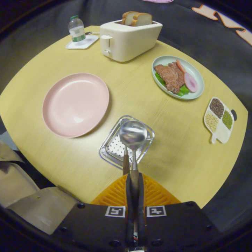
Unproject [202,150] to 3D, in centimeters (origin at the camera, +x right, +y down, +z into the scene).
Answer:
(25.6, 9.3, 31.9)

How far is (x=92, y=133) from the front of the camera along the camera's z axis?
0.317 m

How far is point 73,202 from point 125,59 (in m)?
0.563

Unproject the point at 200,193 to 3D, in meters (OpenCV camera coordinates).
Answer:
(0.279, 0.296, 0.291)

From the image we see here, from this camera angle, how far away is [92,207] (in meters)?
0.060

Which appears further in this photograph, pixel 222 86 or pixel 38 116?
pixel 222 86

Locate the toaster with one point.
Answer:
[129, 40]

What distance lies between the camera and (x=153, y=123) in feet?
1.076

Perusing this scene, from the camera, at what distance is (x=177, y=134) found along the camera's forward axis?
325mm

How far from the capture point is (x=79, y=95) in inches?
12.80

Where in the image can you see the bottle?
[77, 31]

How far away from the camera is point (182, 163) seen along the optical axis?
31.1cm

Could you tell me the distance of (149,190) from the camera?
93mm

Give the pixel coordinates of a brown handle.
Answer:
(126, 164)

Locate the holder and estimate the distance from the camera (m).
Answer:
(116, 146), 0.295 m

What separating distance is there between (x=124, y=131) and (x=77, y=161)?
0.225 m

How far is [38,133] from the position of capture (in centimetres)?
31.2

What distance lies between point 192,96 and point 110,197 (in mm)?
389

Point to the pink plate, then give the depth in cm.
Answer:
(75,104), 32.2 cm

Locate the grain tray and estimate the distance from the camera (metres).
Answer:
[219, 120], 0.316 metres

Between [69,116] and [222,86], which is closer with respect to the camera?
[69,116]

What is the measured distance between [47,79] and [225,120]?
72.2 cm

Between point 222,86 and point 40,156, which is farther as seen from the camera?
point 222,86
